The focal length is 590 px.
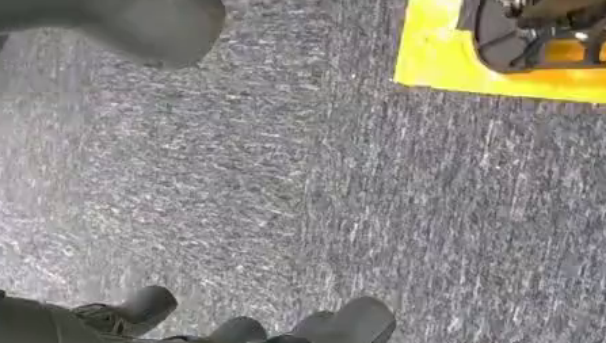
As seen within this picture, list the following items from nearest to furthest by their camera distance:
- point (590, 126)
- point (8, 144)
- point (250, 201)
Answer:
point (590, 126), point (250, 201), point (8, 144)

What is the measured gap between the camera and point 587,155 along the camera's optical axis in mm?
559

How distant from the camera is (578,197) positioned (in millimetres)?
562

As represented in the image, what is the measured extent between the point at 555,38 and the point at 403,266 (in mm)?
269

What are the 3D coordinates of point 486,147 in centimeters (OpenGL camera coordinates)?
(17.9, 2.2, -61.4)

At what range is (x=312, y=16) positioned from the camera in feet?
2.442

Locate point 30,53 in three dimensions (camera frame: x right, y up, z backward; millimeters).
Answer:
(-543, 236, -1134)

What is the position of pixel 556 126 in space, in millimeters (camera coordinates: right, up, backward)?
(231, 39, -577)

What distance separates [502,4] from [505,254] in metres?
0.237

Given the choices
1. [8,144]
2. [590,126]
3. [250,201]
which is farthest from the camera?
[8,144]

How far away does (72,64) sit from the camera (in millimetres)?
1042

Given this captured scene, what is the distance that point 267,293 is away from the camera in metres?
0.772

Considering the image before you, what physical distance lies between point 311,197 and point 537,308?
0.283 metres

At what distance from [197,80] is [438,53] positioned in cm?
36.1

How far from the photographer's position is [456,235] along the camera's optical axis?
0.629m

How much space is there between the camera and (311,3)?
0.747 m

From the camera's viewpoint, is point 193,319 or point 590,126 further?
point 193,319

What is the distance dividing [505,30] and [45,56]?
2.807 feet

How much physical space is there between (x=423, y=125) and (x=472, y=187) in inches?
3.38

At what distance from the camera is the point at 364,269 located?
69.2cm

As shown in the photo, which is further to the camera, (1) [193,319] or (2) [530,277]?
(1) [193,319]

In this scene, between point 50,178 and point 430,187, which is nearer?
point 430,187

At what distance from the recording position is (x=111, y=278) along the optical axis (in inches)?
38.05
